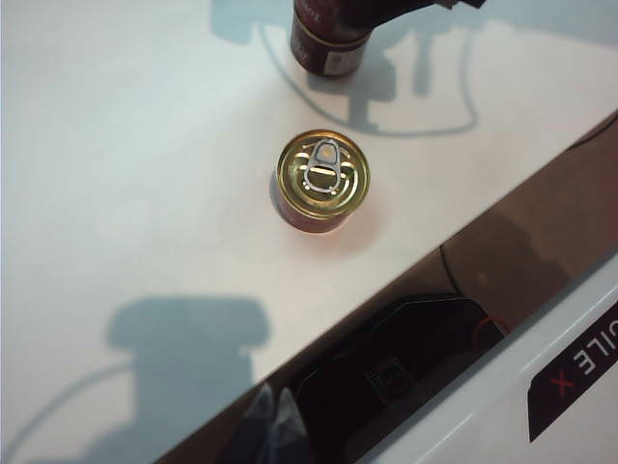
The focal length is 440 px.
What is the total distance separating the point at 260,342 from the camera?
25.9 centimetres

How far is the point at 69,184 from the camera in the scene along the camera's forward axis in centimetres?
26.5

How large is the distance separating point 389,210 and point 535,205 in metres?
1.115

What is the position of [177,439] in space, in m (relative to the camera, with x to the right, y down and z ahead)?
(-0.077, 0.113, 0.241)

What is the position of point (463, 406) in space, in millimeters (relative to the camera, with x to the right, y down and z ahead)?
(90, 106, 271)

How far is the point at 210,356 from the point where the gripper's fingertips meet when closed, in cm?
17.0

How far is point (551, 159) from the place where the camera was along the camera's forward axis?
314mm

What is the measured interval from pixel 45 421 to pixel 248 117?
0.211 m

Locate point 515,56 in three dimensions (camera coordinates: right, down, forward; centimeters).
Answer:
(14.9, -13.3, 33.1)

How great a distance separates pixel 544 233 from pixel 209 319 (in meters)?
1.189

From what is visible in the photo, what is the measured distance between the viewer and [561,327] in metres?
0.290

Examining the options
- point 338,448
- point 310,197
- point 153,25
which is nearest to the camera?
point 310,197

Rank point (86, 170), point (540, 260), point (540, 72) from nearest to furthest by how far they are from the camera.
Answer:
1. point (86, 170)
2. point (540, 72)
3. point (540, 260)

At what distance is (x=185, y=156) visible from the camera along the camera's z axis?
27.9 centimetres

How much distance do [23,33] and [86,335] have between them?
7.88 inches

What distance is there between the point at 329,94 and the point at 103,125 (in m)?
0.148

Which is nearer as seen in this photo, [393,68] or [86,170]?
[86,170]

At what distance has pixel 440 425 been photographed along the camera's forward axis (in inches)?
10.47

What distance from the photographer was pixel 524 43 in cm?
33.5

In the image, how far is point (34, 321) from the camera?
0.245m

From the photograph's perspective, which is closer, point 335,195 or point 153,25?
point 335,195

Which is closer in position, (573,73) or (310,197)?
(310,197)

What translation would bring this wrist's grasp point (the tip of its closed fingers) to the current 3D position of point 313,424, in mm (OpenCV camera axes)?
(2, 335, 761)

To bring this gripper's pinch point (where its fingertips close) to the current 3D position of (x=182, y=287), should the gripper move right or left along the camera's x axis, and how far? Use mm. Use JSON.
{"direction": "left", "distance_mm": 71}

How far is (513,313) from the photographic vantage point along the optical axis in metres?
1.141

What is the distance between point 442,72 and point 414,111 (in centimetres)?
4.0

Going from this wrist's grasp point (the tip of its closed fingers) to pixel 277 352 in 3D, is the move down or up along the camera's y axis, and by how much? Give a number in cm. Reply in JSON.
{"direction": "down", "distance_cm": 3.2}
